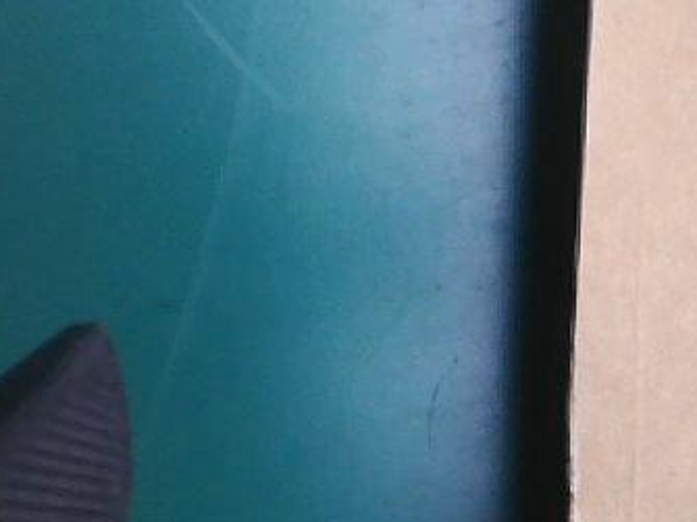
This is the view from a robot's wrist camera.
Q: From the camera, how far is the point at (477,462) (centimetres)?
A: approximately 29.3 centimetres
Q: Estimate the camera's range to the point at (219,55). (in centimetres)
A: approximately 27.7 centimetres
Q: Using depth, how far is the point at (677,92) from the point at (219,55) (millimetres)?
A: approximately 126 millimetres
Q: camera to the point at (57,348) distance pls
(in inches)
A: approximately 4.5 inches
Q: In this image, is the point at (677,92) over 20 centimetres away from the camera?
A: yes
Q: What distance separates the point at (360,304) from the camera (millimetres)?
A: approximately 286 millimetres
